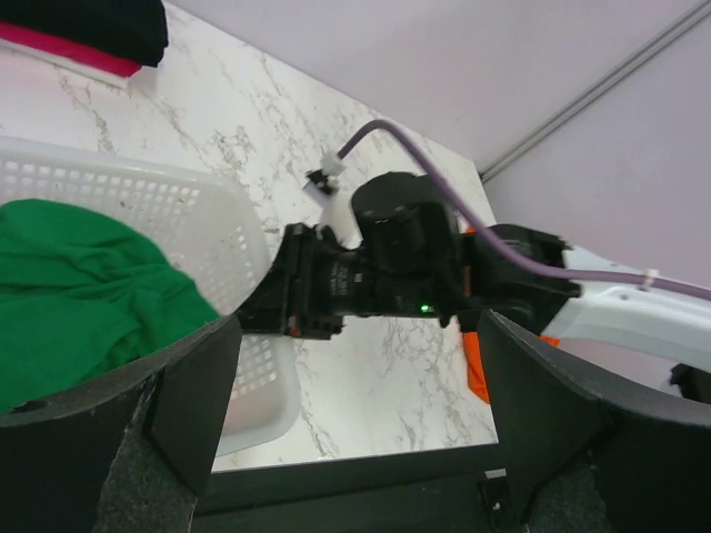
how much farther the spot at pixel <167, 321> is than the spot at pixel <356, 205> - 65mm.
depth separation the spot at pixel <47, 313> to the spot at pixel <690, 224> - 489mm.
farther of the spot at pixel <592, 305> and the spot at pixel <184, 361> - The spot at pixel <592, 305>.
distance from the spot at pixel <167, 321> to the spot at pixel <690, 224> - 913mm.
